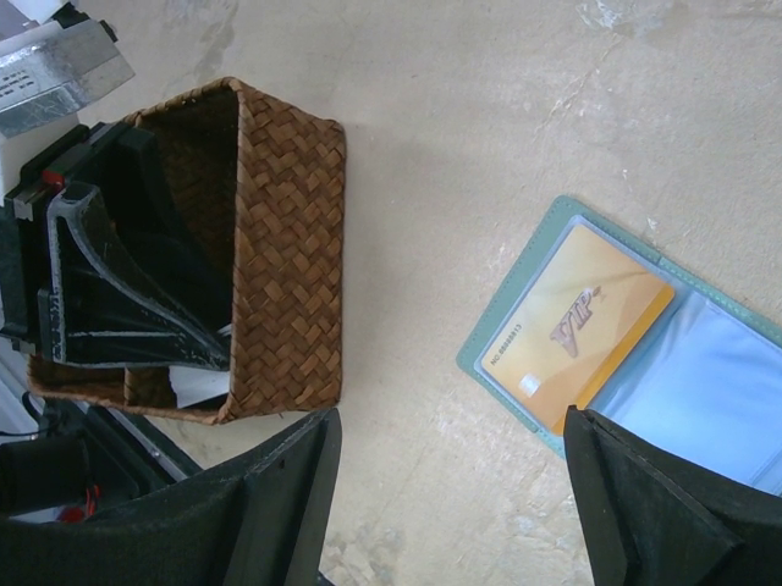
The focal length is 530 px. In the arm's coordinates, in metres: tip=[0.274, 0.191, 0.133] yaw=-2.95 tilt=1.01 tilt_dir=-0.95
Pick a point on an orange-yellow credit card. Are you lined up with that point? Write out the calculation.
Orange-yellow credit card: pixel (593, 304)
Going straight down, the gripper lands at: (598, 406)
Error right in the picture ≈ 0.004 m
Error up in the picture ≈ 0.046 m
Picture right, in the arm's axes = (cos(yaw), sin(yaw)) = (cos(-2.95), sin(-2.95)) = (-0.982, -0.190)
Picture up, in the arm's axes = (-sin(yaw), cos(yaw)) = (0.190, -0.982)
Move = error right * picture right + error up * picture up = 0.004 * (-0.982, -0.190) + 0.046 * (0.190, -0.982) = (0.005, -0.046) m
Goal = tip + move = (0.274, 0.191) + (0.005, -0.046) = (0.279, 0.145) m
Distance to move = sqrt(0.005^2 + (-0.046)^2) = 0.046 m
Lined up (within 0.02 m)? 0.046 >= 0.02, so no
